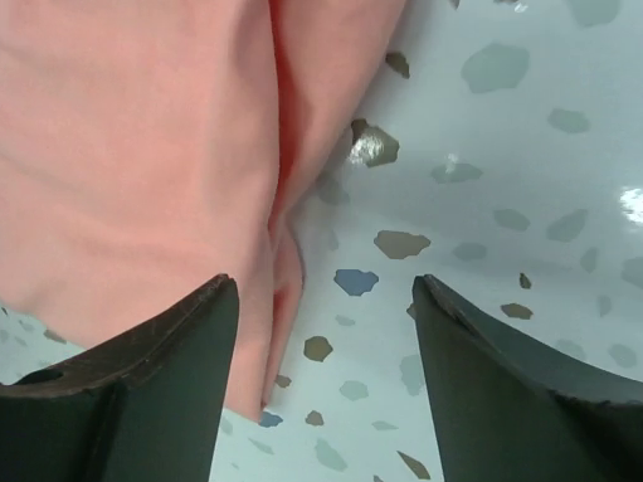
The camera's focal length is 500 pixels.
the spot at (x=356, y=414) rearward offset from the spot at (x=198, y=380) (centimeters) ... 12.1
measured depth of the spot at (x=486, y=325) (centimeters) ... 10.1
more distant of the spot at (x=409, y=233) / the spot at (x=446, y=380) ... spot at (x=409, y=233)
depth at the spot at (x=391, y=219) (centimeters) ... 18.2
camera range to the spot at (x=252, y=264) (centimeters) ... 17.8
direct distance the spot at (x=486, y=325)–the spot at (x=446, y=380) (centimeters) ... 1.9
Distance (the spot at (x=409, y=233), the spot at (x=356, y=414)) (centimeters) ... 9.6
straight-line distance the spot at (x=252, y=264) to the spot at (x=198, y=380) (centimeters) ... 7.4
